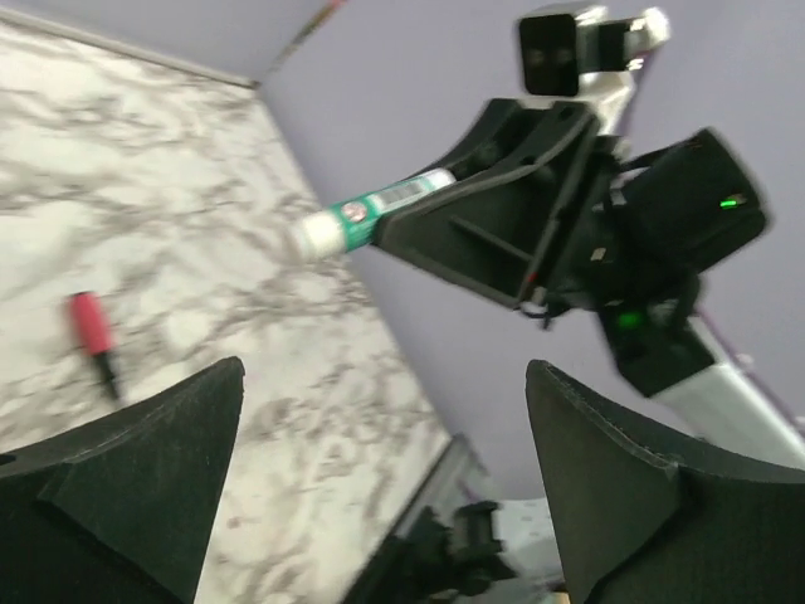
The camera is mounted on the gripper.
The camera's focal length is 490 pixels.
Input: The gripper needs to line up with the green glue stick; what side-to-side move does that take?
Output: left: 18 mm
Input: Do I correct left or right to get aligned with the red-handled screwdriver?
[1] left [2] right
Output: 1
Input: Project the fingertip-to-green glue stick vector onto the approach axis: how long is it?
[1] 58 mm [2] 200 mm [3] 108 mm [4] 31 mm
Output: 1
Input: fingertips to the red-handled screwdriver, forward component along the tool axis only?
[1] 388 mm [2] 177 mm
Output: 2
